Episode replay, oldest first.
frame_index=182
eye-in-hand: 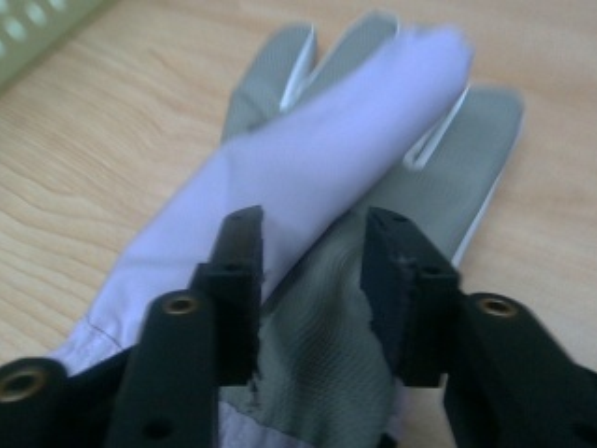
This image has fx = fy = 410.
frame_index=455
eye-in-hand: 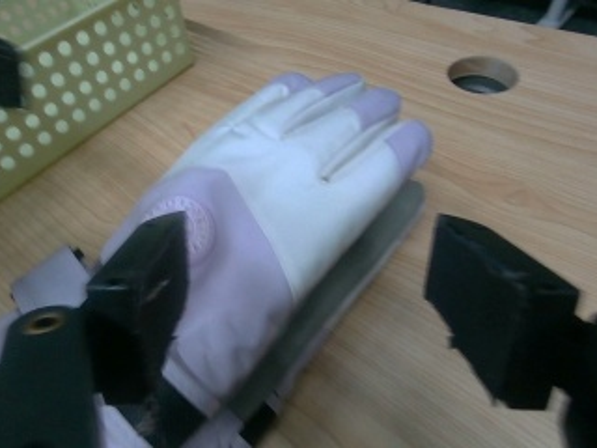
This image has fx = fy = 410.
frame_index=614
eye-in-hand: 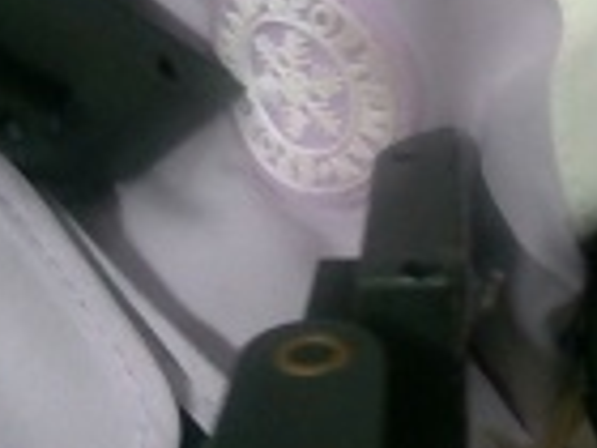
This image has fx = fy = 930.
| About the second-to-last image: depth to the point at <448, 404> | 179 mm |
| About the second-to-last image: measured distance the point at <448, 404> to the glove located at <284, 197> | 114 mm |
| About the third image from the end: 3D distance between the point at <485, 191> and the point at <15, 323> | 180 mm |
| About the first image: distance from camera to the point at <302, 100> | 166 mm |
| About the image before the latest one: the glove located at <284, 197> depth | 160 mm |
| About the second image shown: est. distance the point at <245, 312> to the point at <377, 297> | 93 mm |
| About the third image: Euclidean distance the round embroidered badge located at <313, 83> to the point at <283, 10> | 8 mm |
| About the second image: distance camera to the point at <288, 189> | 161 mm |
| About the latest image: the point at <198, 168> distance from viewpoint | 102 mm |
